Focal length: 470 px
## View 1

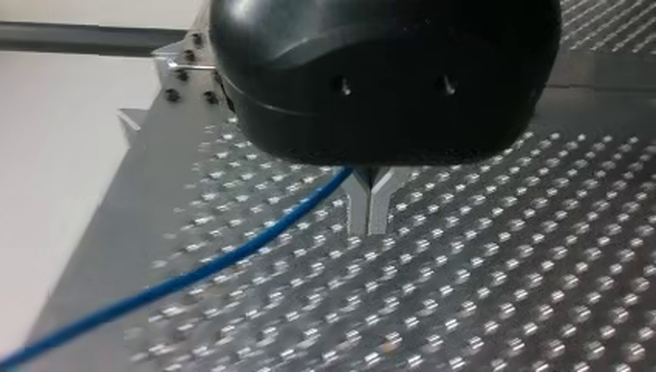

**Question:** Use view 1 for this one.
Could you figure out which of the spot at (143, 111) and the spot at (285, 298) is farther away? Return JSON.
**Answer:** {"value": "spot at (143, 111)"}

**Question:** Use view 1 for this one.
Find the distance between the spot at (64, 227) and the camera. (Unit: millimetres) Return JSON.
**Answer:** {"value_mm": 275}

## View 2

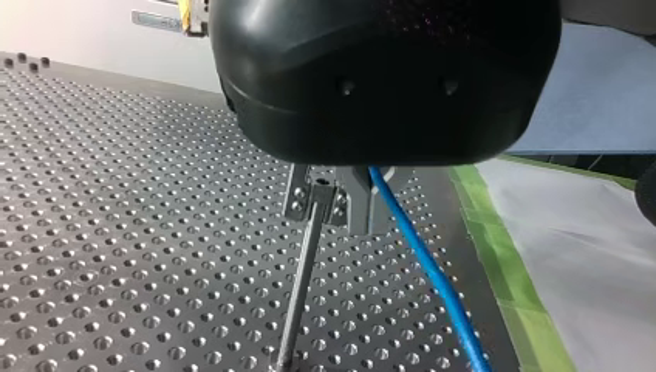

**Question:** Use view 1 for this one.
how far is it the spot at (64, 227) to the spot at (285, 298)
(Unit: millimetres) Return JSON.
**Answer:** {"value_mm": 141}

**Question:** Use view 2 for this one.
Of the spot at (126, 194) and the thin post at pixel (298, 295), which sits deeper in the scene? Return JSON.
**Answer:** {"value": "spot at (126, 194)"}

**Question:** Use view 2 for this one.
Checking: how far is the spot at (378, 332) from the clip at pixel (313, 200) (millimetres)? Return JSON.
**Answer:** {"value_mm": 142}

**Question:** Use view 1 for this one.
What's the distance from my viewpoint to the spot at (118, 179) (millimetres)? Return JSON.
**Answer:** {"value_mm": 297}

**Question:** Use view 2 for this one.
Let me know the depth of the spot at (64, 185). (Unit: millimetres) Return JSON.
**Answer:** {"value_mm": 384}

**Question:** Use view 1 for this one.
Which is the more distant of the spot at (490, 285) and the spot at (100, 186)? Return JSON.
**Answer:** {"value": "spot at (100, 186)"}

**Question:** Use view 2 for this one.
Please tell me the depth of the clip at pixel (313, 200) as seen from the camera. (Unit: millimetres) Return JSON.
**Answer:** {"value_mm": 211}

